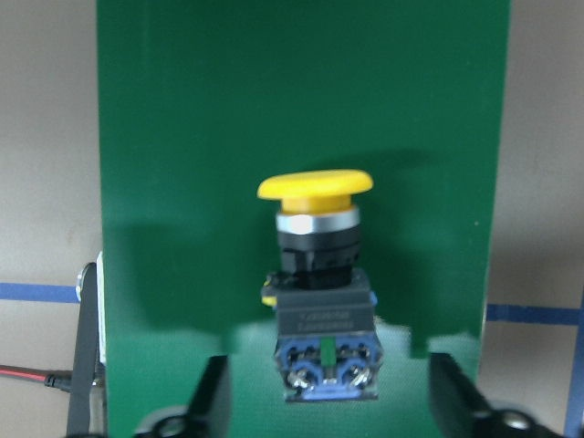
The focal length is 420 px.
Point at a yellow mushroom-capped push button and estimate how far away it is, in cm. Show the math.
Location: (319, 192)
Endpoints: (257, 196), (369, 189)
Size in pixels = √((369 − 257)² + (196 − 189)²) = 112 px
Physical size ≈ 3.9 cm
Distance from the camera = focal length × physical size ÷ size in pixels = 420 × 3.9 ÷ 112 = 14.6 cm
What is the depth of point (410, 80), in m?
0.153
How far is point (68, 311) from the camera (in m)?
0.245
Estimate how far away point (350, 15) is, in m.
0.152
